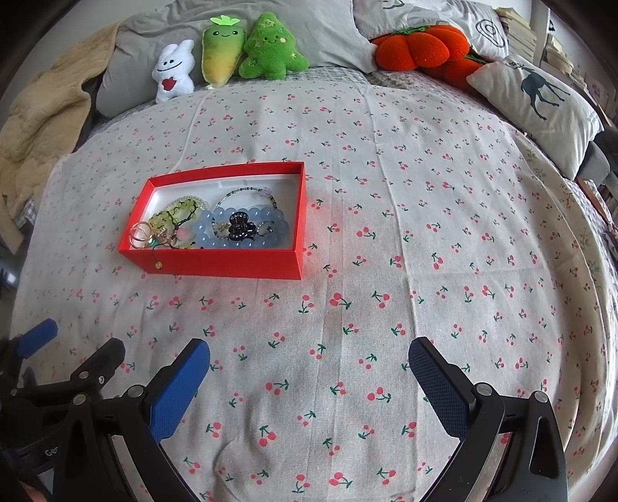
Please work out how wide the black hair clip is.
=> 2.3 cm.
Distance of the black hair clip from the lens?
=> 18.1 cm.
